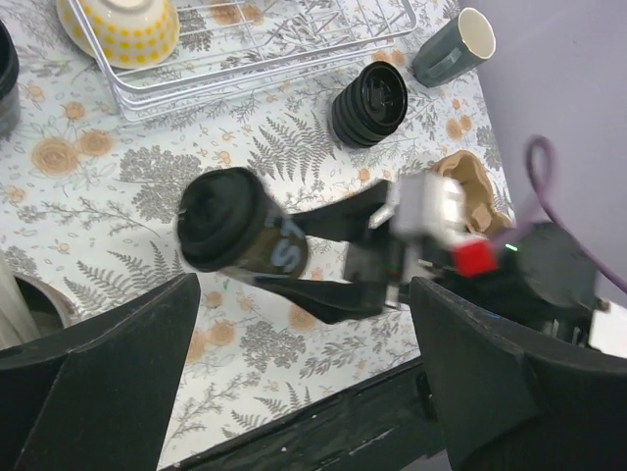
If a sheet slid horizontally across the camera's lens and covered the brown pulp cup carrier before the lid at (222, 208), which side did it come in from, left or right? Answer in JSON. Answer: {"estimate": "right"}
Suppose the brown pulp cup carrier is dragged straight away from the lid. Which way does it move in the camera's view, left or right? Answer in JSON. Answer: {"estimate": "right"}
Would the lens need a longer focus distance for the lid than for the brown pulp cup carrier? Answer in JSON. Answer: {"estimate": "no"}
